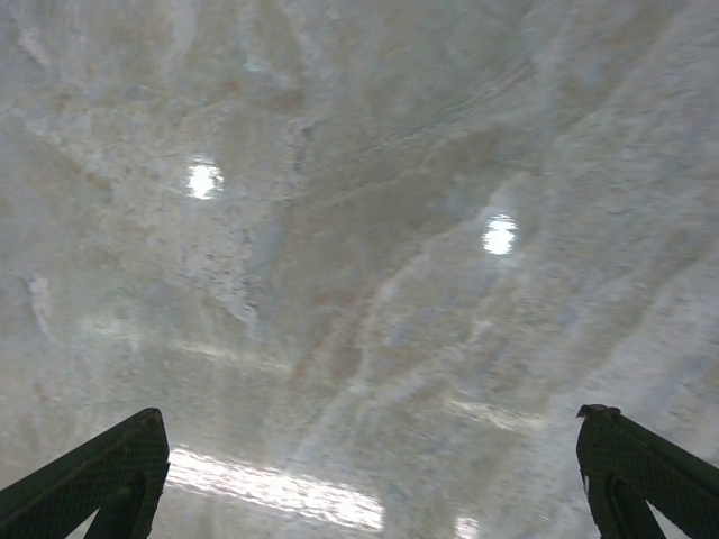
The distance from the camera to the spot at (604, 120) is six inches.
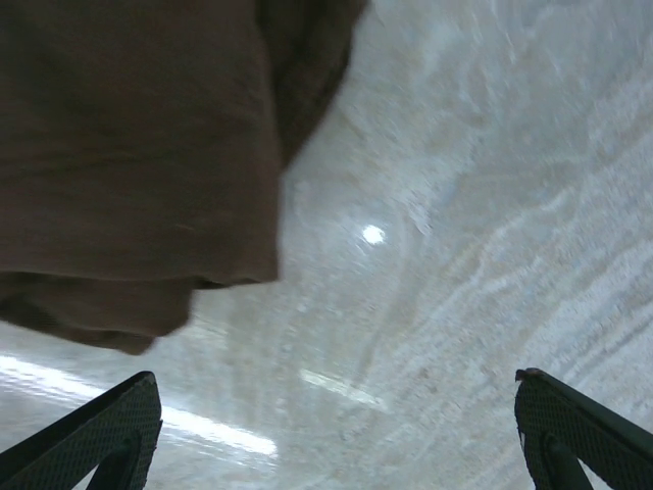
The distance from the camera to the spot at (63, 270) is five inches.
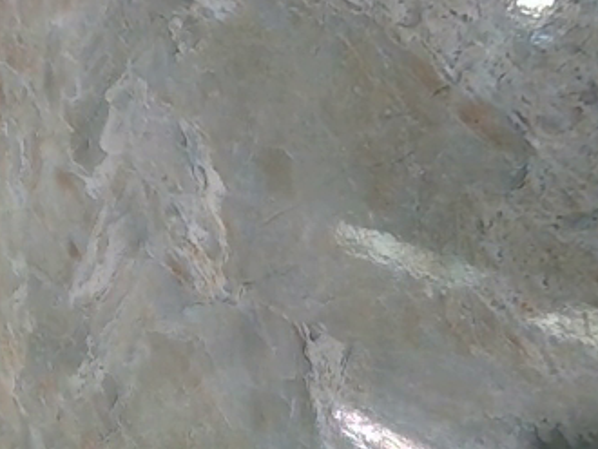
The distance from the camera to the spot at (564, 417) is four inches.
